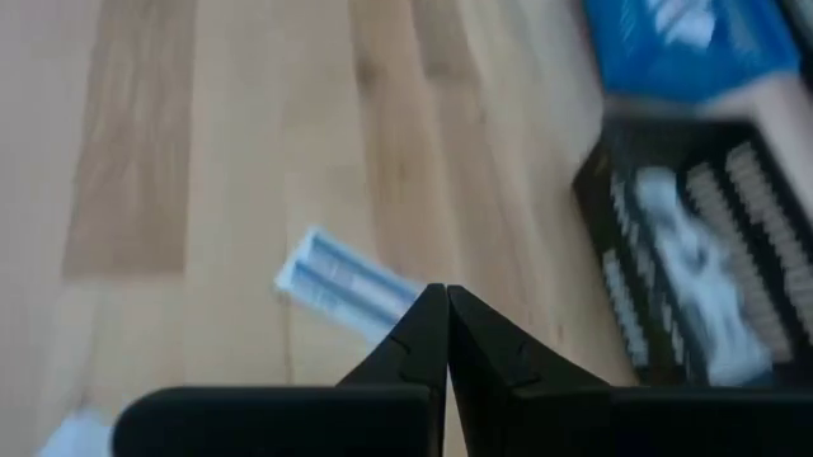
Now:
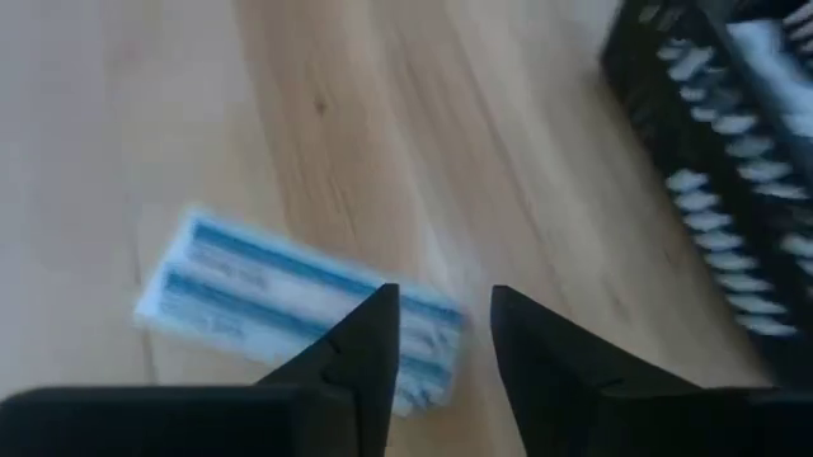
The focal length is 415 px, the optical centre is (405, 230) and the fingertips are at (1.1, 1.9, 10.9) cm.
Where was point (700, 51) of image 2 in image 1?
[624, 196]
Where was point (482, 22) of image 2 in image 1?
[505, 144]
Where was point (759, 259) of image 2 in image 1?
[643, 327]
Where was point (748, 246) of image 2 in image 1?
[639, 317]
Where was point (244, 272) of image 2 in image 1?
[340, 270]
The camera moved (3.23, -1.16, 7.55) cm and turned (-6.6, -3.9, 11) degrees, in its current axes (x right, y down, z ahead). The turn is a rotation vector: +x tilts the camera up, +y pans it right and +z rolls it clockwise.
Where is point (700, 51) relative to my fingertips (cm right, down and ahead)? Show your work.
In image 1: (624, 196)
Lens distortion: small
With the camera's turn undone = (624, 196) rotated by (6.6, 3.9, -11) degrees = (651, 98)
Disparity in x = 651 - 700 = -49 px
Pixels from centre = 651 - 405 = 246 px
Depth = (focal length * move right - pixels from centre * move ahead) / disparity = (415 * 3.23 - 246 * 7.55) / (-49) = (1340.45 - 1857.3) / (-49) = -516.85 / (-49) = 10.5 cm
Right of the camera = (x - centre x) * depth / focal length = (700 - 405) * 10.5 / 415 = 7.5 cm
Down from the camera = (y - centre y) * depth / focal length = (51 - 230) * 10.5 / 415 = -4.5 cm
From the fingertips = (right, down, depth) - fingertips = (7.5, -4.5, 10.5) - (1.1, 1.9, 10.9) = (6.4, -6.4, -0.4) cm
Is that point where the fingertips would close? no
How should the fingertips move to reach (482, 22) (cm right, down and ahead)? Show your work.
In image 1: (505, 144)
Lens distortion: small
With the camera's turn undone = (505, 144) rotated by (6.6, 3.9, -11) degrees = (515, 69)
Disparity in y = 69 - 22 = 47 px
Pixels from centre = 69 - 230 = -161 px
Depth = (focal length * move down - pixels from centre * move ahead) / disparity = (415 * (-1.16) - (-161) * 7.55) / 47 = (-481.4 - (-1215.55)) / 47 = 734.15 / 47 = 15.6 cm
Right of the camera = (x - centre x) * depth / focal length = (482 - 405) * 15.6 / 415 = 2.9 cm
Down from the camera = (y - centre y) * depth / focal length = (22 - 230) * 15.6 / 415 = -7.8 cm
From the fingertips = (right, down, depth) - fingertips = (2.9, -7.8, 15.6) - (1.1, 1.9, 10.9) = (1.8, -9.7, 4.7) cm
Is that point where the fingertips would close? no
